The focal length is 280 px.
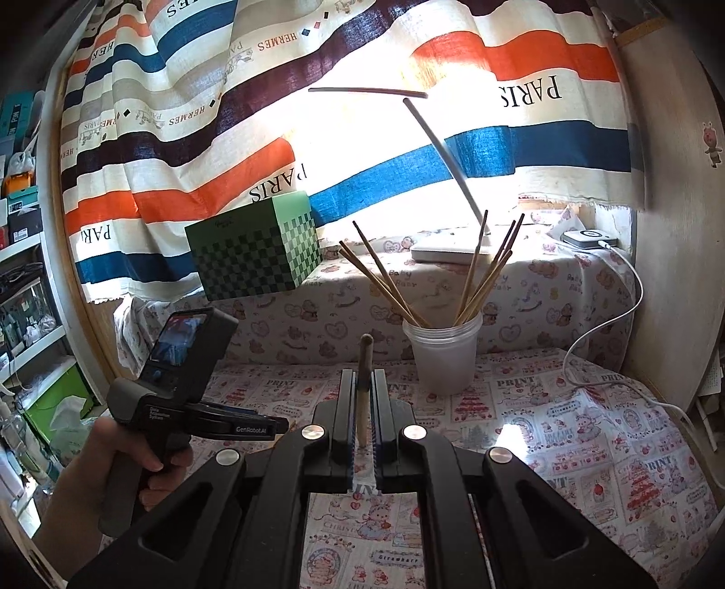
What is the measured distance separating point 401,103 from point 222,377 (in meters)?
0.561

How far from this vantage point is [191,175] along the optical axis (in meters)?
0.395

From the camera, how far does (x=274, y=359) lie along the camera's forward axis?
18.49 inches

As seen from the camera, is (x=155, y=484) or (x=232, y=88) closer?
(x=155, y=484)

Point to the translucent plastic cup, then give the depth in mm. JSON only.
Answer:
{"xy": [443, 358], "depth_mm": 306}

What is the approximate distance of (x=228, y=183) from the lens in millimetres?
409

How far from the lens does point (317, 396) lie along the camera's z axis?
0.369 metres

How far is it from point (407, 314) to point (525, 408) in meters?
0.184

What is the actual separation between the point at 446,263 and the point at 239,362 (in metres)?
0.405

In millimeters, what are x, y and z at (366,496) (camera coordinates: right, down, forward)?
(3, 177, 215)

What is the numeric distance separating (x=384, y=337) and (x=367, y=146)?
0.310m

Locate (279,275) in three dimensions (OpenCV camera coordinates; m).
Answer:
(-0.116, -0.042, 0.375)

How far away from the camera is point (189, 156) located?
1.297 feet

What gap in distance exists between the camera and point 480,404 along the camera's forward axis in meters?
0.301

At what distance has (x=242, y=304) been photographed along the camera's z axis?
435 mm

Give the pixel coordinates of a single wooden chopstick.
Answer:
(364, 363)

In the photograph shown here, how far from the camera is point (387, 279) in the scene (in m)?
0.330

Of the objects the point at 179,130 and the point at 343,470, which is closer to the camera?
the point at 343,470

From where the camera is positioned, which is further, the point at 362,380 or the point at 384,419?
the point at 362,380
